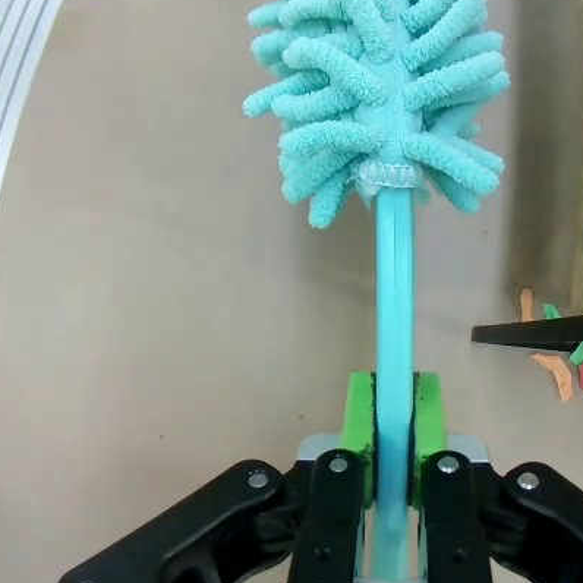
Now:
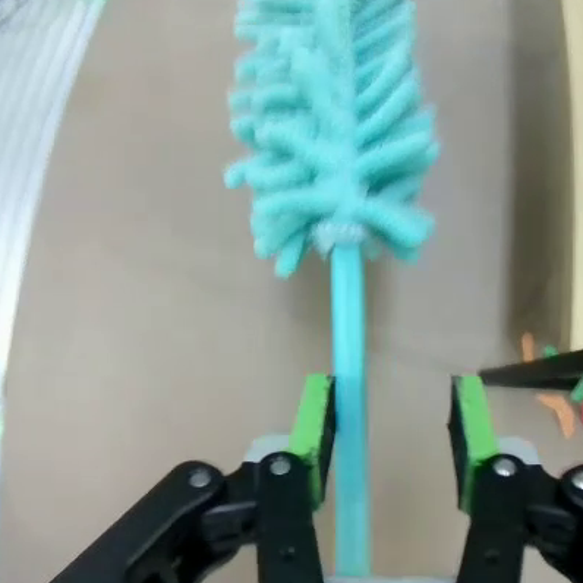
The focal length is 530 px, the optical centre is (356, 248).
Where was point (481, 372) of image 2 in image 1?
[475, 329]
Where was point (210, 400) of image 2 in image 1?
[186, 353]
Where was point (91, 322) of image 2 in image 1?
[62, 269]
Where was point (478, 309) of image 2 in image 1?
[474, 262]
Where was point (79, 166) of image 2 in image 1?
[53, 102]
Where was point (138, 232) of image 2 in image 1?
[113, 171]
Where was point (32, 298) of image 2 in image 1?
[2, 243]
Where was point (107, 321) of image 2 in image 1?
[79, 267]
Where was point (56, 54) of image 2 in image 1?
out of view
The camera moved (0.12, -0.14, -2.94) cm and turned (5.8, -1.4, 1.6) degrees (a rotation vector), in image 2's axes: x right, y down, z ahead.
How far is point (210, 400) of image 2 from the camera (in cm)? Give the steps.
Match in image 1: (186, 353)
Lens distortion: too large to triangulate
Depth: about 38.2 cm
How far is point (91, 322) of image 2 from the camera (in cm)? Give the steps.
Match in image 1: (62, 269)
Lens distortion: too large to triangulate
Depth: about 39.4 cm
